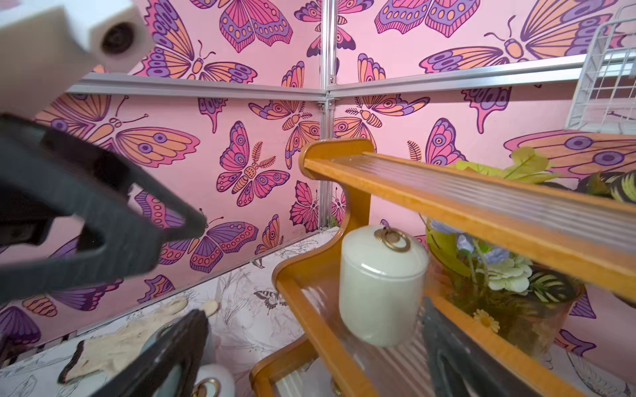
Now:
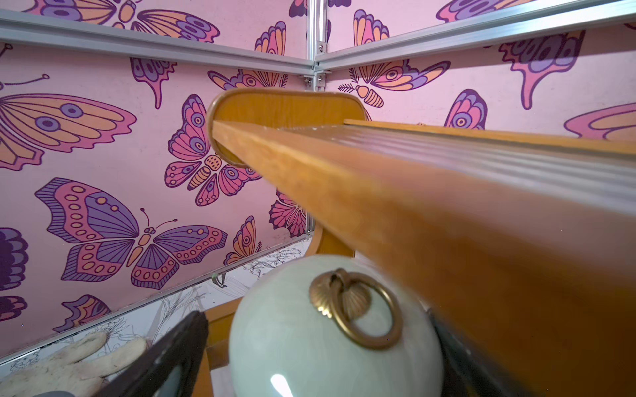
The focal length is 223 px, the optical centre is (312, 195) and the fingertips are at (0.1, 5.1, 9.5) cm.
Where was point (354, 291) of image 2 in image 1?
[392, 234]
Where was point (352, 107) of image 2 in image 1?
[367, 144]
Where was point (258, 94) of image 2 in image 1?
[325, 144]
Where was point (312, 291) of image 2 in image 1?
[375, 234]
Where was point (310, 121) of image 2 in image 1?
[345, 154]
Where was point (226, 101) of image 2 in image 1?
[311, 149]
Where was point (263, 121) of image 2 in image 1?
[324, 156]
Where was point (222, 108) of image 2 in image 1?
[308, 152]
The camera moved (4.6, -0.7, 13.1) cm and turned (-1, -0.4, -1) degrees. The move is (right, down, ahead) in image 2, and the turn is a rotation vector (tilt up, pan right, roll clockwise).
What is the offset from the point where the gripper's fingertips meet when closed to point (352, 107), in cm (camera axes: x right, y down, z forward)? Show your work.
Same point in image 1: (367, 144)
Lens distortion: small
Corrected for the turn = (367, 144) rotated by (1, 0.4, 1) degrees = (370, 141)
Parallax in y = 141 - 107 = 34 px
Pixels from centre = 141 - 195 = -54 px
Depth = (focal length * move down - pixels from centre * move ahead) / parallax = (223 * (-0.7) - (-54) * 13.1) / 34 = (-156.1 - (-707.4)) / 34 = 551.3 / 34 = 16.2 cm
Right of the camera ≈ 2.9 cm
Down from the camera ≈ -6.0 cm
From the fingertips = (right, down, depth) - fingertips = (2.9, -6.0, 16.2) - (0.1, 5.1, 9.5) = (2.8, -11.1, 6.7) cm
Between the fingers? no
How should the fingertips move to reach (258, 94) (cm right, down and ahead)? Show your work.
Same point in image 1: (325, 144)
Lens distortion: small
Corrected for the turn = (325, 144) rotated by (1, 0.4, 1) degrees = (328, 140)
Parallax in x = 328 - 258 = 70 px
Pixels from centre = 328 - 312 = 16 px
Depth = (focal length * move right - pixels from centre * move ahead) / parallax = (223 * 4.6 - 16 * 13.1) / 70 = (1025.8 - 209.6) / 70 = 816.2 / 70 = 11.7 cm
Right of the camera ≈ -2.8 cm
Down from the camera ≈ -4.9 cm
From the fingertips = (right, down, depth) - fingertips = (-2.8, -4.9, 11.7) - (0.1, 5.1, 9.5) = (-2.9, -10.0, 2.2) cm
Between the fingers? no
